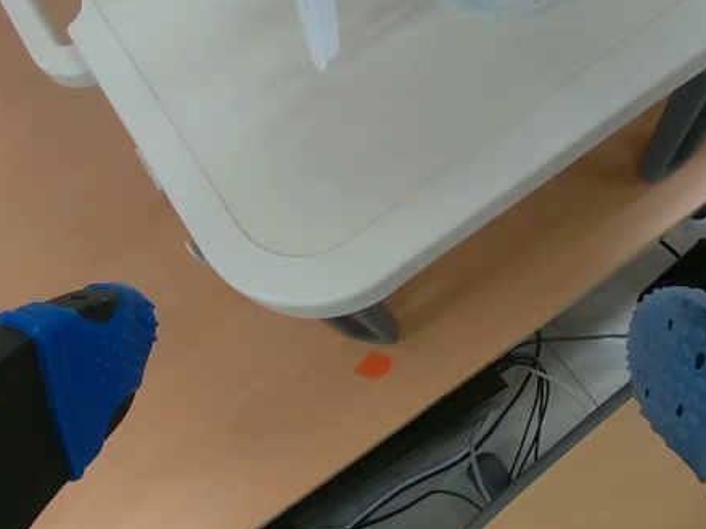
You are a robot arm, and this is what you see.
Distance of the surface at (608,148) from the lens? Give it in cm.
48.7 centimeters
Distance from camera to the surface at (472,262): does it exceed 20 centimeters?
yes
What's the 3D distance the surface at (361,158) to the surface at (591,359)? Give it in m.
0.853 meters
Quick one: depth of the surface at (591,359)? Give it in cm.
102.2 centimeters
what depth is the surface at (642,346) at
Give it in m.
0.108 meters
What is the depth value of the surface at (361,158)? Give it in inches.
11.2 inches
